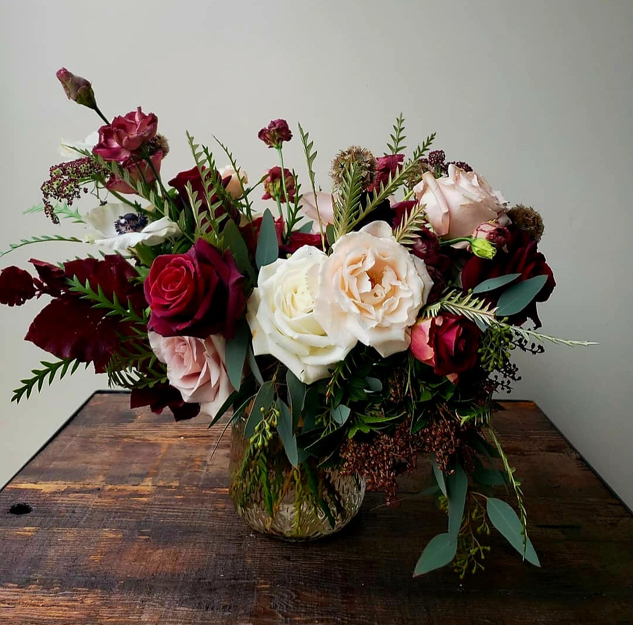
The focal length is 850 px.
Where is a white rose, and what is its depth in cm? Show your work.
Pixel: (371, 290)
Endpoints: (371, 222), (380, 354)
Size in the image = sqrt((380 - 371)^2 + (354 - 222)^2) = 132 px
Actual size ≈ 11.0 cm
Distance from the camera = focal length * actual size / size in the image = 850 * 11.0 / 132 = 70.8 cm
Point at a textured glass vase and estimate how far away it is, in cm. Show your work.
Pixel: (289, 491)
Endpoints: (228, 465), (351, 518)
Size in the image = sqrt((351 - 228)^2 + (518 - 465)^2) = 134 px
Actual size ≈ 13.9 cm
Distance from the camera = focal length * actual size / size in the image = 850 * 13.9 / 134 = 88.2 cm
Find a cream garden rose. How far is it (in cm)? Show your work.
Pixel: (293, 316)
Endpoints: (279, 259), (309, 383)
Size in the image = sqrt((309 - 279)^2 + (383 - 259)^2) = 128 px
Actual size ≈ 10.9 cm
Distance from the camera = focal length * actual size / size in the image = 850 * 10.9 / 128 = 72.4 cm
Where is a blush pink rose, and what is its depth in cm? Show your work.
Pixel: (459, 202)
Endpoints: (414, 191), (507, 215)
Size in the image = sqrt((507 - 414)^2 + (215 - 191)^2) = 96 px
Actual size ≈ 8.3 cm
Distance from the camera = focal length * actual size / size in the image = 850 * 8.3 / 96 = 73.5 cm
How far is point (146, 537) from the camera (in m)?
0.92
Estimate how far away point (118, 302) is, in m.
0.79
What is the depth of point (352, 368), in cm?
76.6
